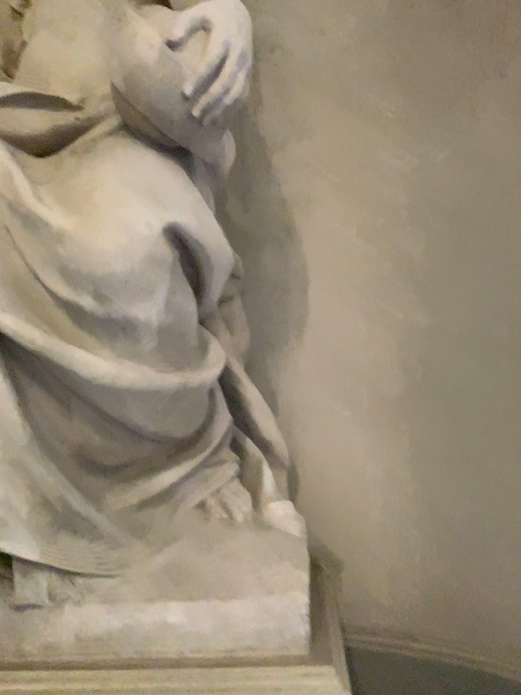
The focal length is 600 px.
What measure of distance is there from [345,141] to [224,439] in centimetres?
130

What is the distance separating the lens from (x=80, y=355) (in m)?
1.40

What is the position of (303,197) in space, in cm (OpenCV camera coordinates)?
(18, -61, 248)

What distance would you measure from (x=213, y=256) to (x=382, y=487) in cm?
112

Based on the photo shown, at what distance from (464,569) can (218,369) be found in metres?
1.07

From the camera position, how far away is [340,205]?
7.88 feet

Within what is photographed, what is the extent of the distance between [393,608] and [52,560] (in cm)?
126

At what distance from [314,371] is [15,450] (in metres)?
1.28

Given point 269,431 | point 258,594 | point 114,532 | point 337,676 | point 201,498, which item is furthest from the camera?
point 269,431

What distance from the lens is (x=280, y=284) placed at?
2476 millimetres

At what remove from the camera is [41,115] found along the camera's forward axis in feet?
5.54

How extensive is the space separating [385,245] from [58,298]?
1298mm

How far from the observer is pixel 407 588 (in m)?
2.13

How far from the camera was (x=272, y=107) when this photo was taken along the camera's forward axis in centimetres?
259

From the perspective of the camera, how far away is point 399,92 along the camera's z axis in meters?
2.29

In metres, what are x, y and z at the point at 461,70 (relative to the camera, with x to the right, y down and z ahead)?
(0.70, -0.96, 2.11)

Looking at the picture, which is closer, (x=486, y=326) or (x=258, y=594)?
(x=258, y=594)

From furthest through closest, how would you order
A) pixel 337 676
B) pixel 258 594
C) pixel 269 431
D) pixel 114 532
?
pixel 269 431
pixel 114 532
pixel 258 594
pixel 337 676

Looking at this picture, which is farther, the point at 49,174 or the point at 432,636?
the point at 432,636

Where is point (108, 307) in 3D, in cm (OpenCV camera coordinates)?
(-35, -9, 139)

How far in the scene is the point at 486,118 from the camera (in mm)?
2023

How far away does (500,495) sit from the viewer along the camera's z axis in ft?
6.34
